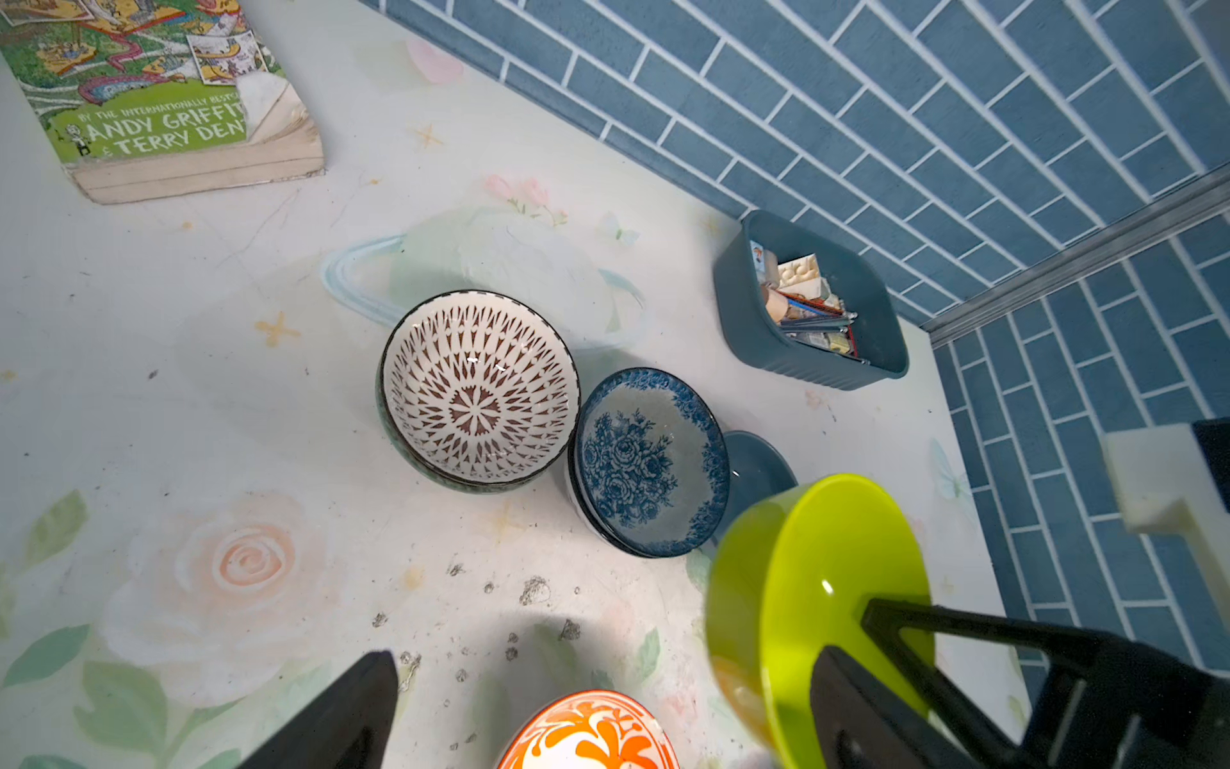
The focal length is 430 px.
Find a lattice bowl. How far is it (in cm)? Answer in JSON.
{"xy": [476, 382], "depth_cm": 29.6}
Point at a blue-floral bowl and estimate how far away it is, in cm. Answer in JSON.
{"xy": [651, 446], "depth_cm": 33.9}
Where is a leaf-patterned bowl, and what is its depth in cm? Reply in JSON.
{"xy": [596, 730], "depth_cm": 25.7}
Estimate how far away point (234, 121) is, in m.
0.273
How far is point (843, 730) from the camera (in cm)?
8.3
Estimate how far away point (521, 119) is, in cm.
44.5
